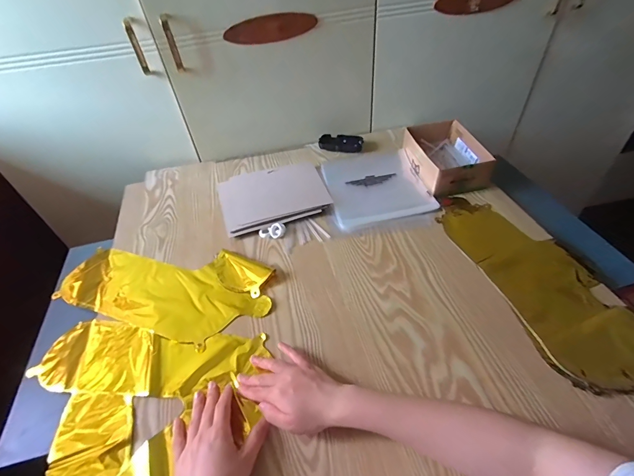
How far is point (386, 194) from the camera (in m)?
0.73
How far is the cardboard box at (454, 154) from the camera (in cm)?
76.1
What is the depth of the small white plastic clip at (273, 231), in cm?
64.8
